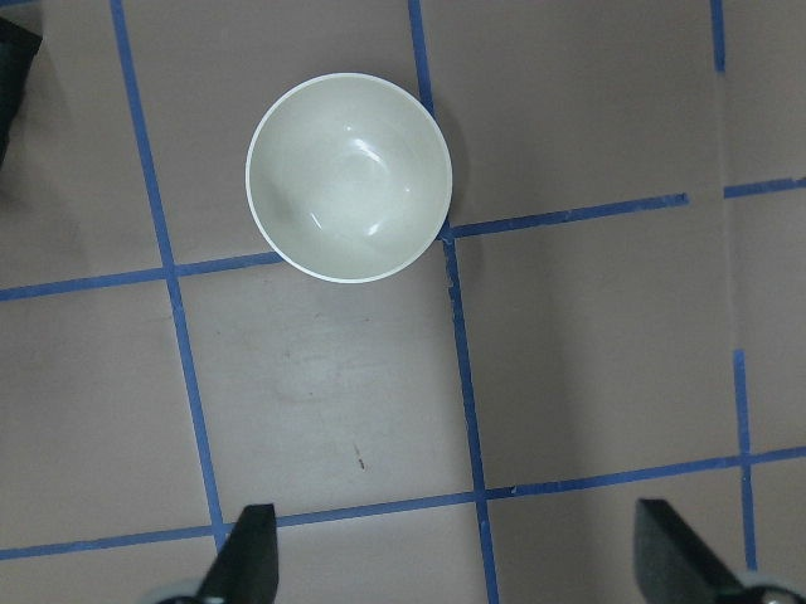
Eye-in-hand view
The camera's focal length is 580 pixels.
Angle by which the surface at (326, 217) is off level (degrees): 2°
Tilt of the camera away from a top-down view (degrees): 7°
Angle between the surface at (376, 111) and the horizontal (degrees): 58°
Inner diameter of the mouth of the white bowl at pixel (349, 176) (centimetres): 15 cm
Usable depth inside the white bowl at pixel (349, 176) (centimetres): 6 cm
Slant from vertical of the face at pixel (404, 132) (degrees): 34°
